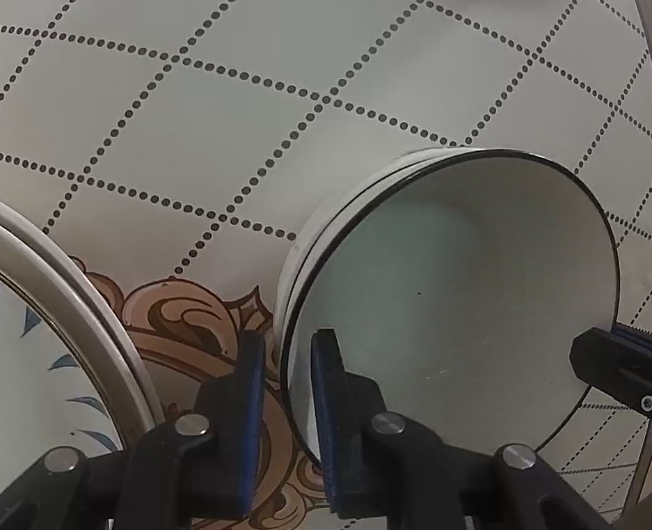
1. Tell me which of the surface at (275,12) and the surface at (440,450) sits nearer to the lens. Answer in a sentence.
The surface at (440,450) is in front.
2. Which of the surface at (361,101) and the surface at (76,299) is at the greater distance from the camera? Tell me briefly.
Farther: the surface at (361,101)
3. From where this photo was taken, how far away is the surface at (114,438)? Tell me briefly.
Close to 15.0 centimeters.
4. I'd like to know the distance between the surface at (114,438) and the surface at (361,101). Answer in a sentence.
I get 17.2 centimeters.
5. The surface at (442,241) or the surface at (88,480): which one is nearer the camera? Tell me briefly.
Going with the surface at (88,480).
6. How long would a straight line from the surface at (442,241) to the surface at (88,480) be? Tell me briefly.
Looks like 14.1 centimeters.
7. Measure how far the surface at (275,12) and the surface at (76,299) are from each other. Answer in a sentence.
It's about 13.2 centimeters.
